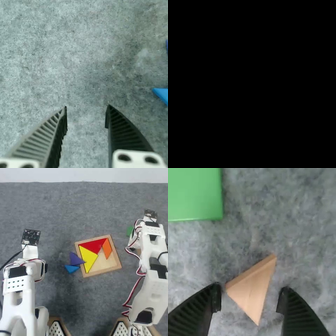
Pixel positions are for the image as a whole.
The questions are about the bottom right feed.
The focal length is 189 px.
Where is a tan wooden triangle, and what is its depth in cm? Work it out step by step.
Location: (252, 283)
Endpoints: (232, 280), (267, 290)
Apparent size = sqrt((267 - 232)^2 + (290 - 280)^2) = 36 px
Real size: about 2.2 cm
Depth = focal length * real size / apparent size = 189 * 2.2 / 36 = 11.6 cm
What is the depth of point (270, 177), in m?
0.10
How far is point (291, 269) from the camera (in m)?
0.11
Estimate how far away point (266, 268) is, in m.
0.11
